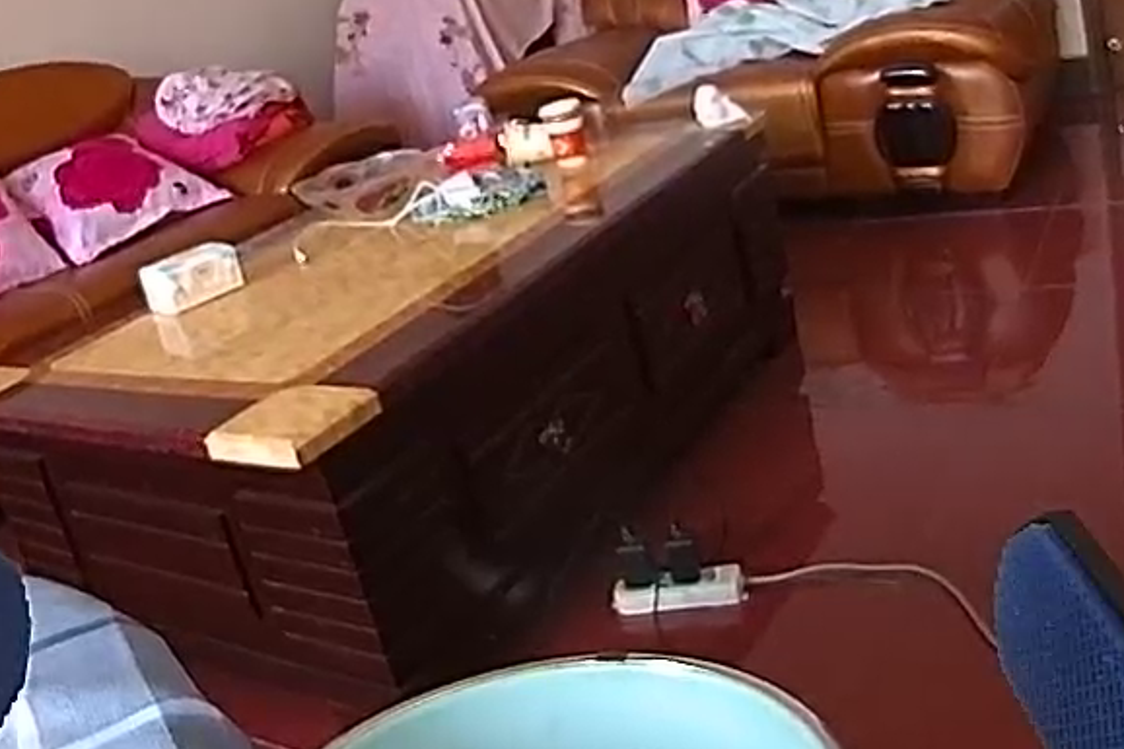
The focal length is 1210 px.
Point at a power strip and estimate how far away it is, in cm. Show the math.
Pixel: (714, 584)
Endpoints: (613, 606), (745, 581)
Apparent size = √((745 − 613)² + (606 − 581)²) = 134 px
Actual size ≈ 17.2 cm
Depth = focal length × actual size ÷ apparent size = 1210 × 17.2 ÷ 134 = 155.3 cm
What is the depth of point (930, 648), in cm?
125.4
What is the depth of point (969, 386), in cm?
187.1
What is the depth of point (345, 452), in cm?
124.8
